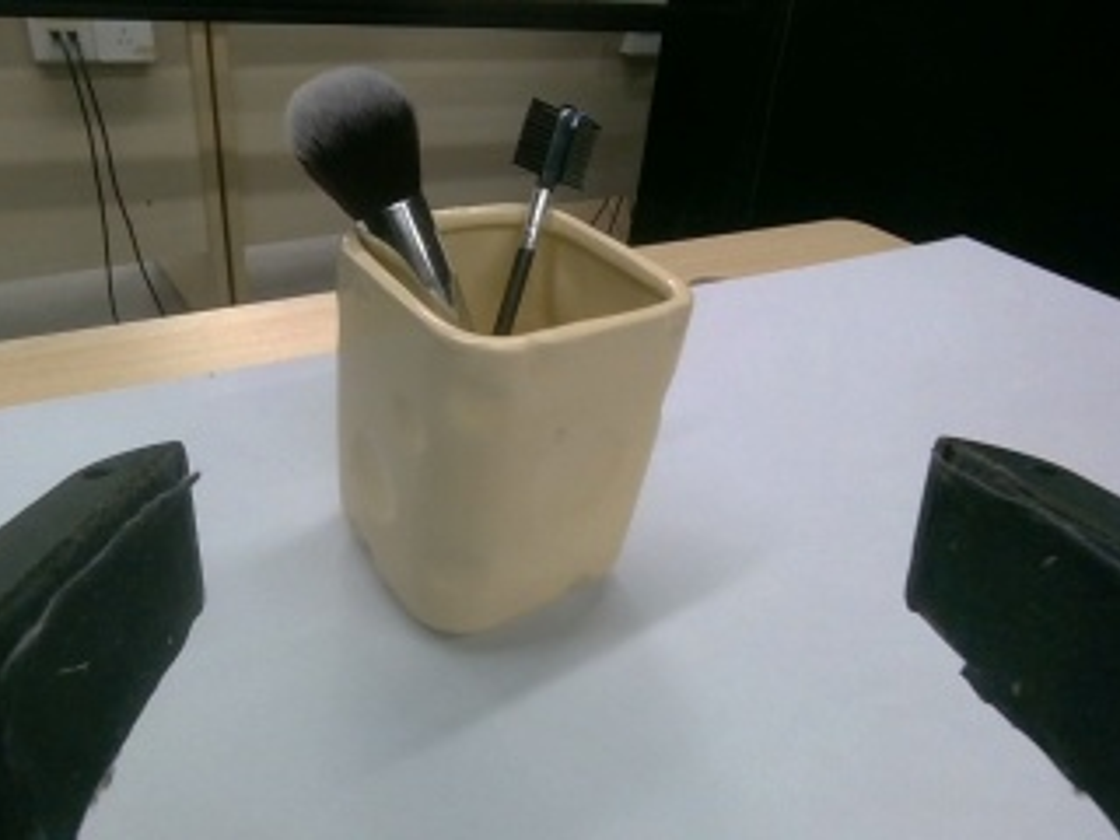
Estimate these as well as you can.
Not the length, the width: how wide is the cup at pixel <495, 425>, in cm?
I'd say 9.6 cm.
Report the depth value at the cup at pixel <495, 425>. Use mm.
About 185 mm from the camera.
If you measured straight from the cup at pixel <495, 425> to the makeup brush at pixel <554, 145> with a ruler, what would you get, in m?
Best guess: 0.107 m.
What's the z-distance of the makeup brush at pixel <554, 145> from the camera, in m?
It's roughly 0.241 m from the lens.
